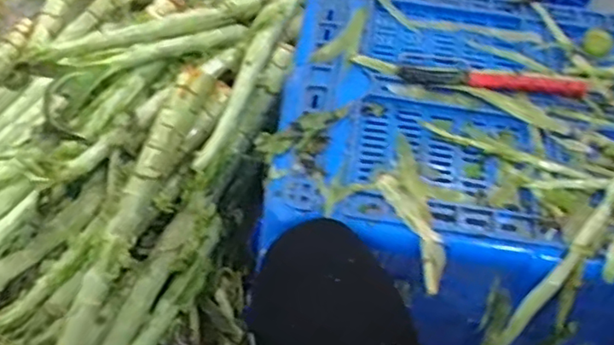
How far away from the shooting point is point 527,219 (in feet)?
2.109

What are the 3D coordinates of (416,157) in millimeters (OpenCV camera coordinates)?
(123, -17, 686)

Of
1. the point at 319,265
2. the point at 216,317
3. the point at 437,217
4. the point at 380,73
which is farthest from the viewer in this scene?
the point at 216,317

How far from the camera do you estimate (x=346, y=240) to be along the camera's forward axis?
596 mm

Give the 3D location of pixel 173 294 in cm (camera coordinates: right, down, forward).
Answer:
(-19.6, 17.9, 89.7)

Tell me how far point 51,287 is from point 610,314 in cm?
72.3

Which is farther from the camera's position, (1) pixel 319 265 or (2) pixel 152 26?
(2) pixel 152 26

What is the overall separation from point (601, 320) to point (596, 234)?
0.123m

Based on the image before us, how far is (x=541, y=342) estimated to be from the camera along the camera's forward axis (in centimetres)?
73.5

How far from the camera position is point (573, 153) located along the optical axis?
2.285 feet

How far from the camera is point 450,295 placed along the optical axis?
69.6 cm

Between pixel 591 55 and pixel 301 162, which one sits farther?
pixel 591 55

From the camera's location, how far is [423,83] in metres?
0.731

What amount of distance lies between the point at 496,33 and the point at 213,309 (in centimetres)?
56.4

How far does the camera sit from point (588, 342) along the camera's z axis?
0.724 m

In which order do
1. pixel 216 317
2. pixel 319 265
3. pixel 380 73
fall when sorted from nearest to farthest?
1. pixel 319 265
2. pixel 380 73
3. pixel 216 317

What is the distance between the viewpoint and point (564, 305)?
0.662 metres

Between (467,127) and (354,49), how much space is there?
6.71 inches

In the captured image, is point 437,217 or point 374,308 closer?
point 374,308

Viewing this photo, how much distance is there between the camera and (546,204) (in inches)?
25.57

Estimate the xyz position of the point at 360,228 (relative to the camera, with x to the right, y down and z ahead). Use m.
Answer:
(0.055, 0.057, 0.627)

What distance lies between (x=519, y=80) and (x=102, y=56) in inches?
24.14

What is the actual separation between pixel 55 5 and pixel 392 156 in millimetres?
826
